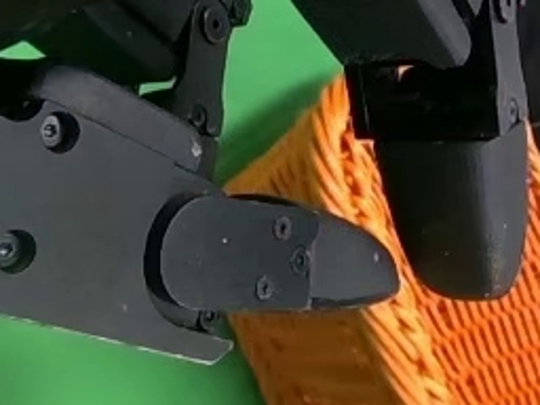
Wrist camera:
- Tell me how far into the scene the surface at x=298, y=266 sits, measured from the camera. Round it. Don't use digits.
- Twelve centimetres.
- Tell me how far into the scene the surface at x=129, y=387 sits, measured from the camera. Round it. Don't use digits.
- Twenty-seven centimetres.
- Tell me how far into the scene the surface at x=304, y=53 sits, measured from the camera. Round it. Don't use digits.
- Thirty-nine centimetres.
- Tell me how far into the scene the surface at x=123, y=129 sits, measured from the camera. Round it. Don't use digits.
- Ten centimetres.
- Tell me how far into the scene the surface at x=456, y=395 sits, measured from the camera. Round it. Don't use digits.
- Forty-three centimetres.
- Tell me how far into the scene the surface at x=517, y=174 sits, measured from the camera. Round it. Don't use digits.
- Thirteen centimetres.
